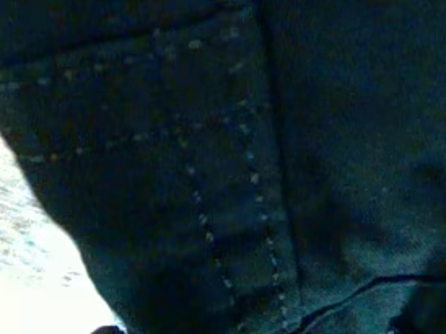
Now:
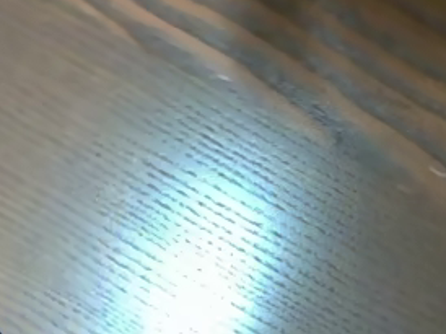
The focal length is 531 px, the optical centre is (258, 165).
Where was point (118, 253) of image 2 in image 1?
out of view
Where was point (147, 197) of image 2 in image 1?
out of view
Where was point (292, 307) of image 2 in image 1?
out of view
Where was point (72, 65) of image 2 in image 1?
out of view
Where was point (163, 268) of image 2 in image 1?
out of view
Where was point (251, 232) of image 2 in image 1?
out of view
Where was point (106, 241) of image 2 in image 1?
out of view
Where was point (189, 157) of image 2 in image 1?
out of view
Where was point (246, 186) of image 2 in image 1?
out of view
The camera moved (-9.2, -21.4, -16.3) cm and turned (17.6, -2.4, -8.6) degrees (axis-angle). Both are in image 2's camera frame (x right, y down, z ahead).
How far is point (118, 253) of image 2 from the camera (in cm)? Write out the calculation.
Match in image 1: out of view, so can't triangulate
Depth: about 20.5 cm
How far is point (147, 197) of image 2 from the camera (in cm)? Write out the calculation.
Match in image 1: out of view, so can't triangulate
Depth: about 19.7 cm
